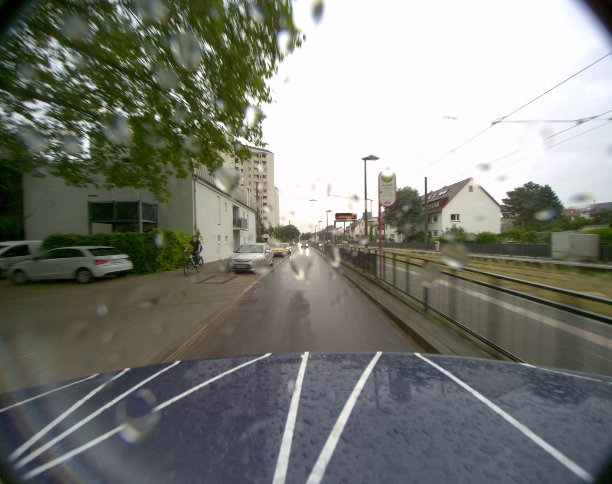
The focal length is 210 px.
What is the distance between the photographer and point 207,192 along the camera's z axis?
15.5 meters

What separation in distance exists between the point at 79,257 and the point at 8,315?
3.93 metres

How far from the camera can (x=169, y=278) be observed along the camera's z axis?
30.6 feet

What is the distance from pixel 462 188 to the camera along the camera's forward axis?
125 ft

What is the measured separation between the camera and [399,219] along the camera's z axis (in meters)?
41.3

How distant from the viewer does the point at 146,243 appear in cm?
1017

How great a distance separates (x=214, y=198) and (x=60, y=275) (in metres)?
10.0

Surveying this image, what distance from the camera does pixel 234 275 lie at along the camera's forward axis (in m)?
10.4

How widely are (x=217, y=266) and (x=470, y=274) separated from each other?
13747mm

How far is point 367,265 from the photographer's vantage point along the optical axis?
7.55 metres

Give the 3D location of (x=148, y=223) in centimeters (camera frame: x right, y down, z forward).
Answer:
(-936, -123, 1265)

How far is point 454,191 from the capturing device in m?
40.2

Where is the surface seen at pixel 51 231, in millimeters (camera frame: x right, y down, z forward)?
(-15928, -776, 13388)

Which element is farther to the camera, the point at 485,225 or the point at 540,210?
the point at 540,210

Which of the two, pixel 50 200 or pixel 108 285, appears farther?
pixel 50 200

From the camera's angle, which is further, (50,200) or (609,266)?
(50,200)

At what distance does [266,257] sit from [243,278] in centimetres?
223

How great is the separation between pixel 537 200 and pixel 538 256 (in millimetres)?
78497

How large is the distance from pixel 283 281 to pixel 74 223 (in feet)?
47.2

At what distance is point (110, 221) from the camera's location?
39.2 ft

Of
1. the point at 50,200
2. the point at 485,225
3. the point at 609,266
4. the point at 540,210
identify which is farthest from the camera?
the point at 540,210

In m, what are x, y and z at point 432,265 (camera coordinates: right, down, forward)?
(7.62, 1.27, 13.08)

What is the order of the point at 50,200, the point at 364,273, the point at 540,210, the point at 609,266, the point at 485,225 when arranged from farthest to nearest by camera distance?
1. the point at 540,210
2. the point at 485,225
3. the point at 50,200
4. the point at 609,266
5. the point at 364,273
